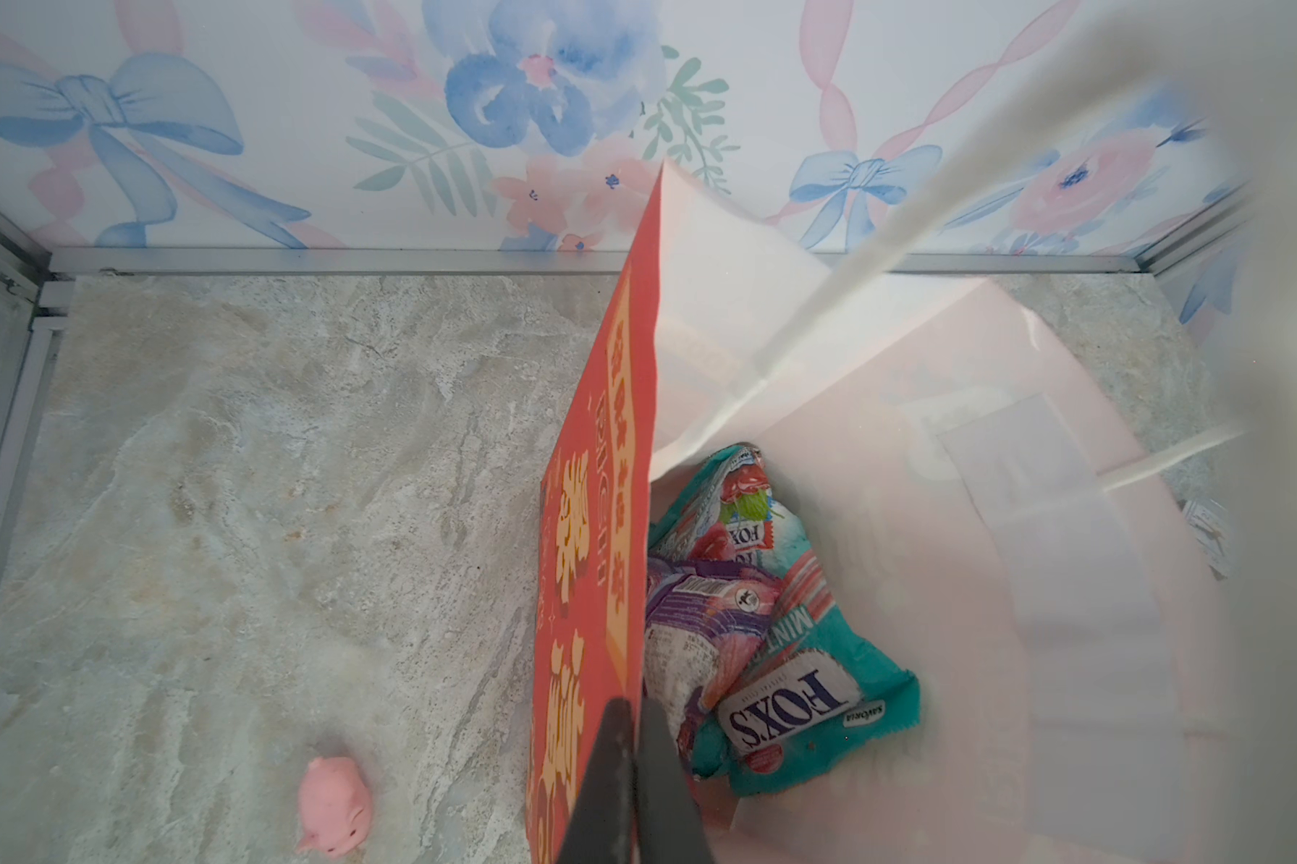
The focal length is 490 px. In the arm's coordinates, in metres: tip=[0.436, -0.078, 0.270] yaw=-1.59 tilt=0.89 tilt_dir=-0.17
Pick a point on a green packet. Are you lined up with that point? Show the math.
Green packet: at (821, 695)
Going straight down, the gripper lands at: (566, 689)
Error right in the picture ≈ 0.110 m
Error up in the picture ≈ -0.001 m
Picture right, in the arm's axes = (cos(yaw), sin(yaw)) = (cos(-1.59), sin(-1.59)) = (-0.019, -1.000)
Picture up, in the arm's axes = (-sin(yaw), cos(yaw)) = (1.000, -0.019)
Move = error right × picture right + error up × picture up = 0.110 × (-0.019, -1.000) + (-0.001) × (1.000, -0.019) = (-0.003, -0.110) m
Goal = tip + move = (0.436, -0.078) + (-0.003, -0.110) = (0.433, -0.188) m
Distance to move = √((-0.003)² + (-0.110)²) = 0.110 m
Lined up (within 0.02 m)? 0.110 ≥ 0.02, so no
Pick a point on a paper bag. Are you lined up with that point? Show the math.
Paper bag: at (937, 432)
Going straight down, the gripper lands at: (566, 689)
Error right in the picture ≈ 0.133 m
Error up in the picture ≈ 0.091 m
Picture right, in the arm's axes = (cos(yaw), sin(yaw)) = (cos(-1.59), sin(-1.59)) = (-0.019, -1.000)
Picture up, in the arm's axes = (-sin(yaw), cos(yaw)) = (1.000, -0.019)
Move = error right × picture right + error up × picture up = 0.133 × (-0.019, -1.000) + 0.091 × (1.000, -0.019) = (0.088, -0.135) m
Goal = tip + move = (0.436, -0.078) + (0.088, -0.135) = (0.524, -0.213) m
Distance to move = √(0.088² + (-0.135)²) = 0.161 m
Lined up (within 0.02 m)? 0.161 ≥ 0.02, so no
